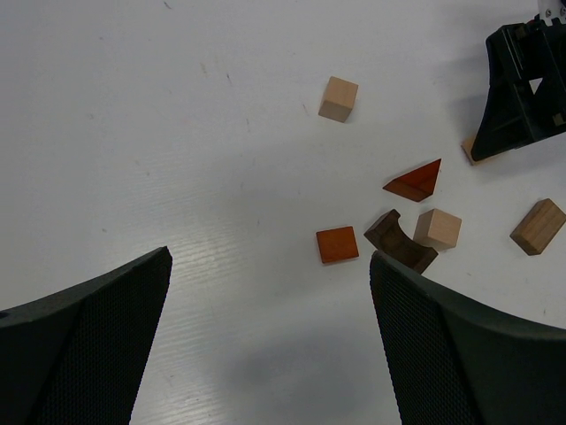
Determine if the tan cube located at (437, 230) sits right or left of the reddish square in the picture.
right
Does the red triangle need moving right or left to be centred horizontally in the frame?
left
Along the gripper's pointing axis, does a displacement of 45 millimeters bring the fingertips beyond the plane level with the reddish square?
no
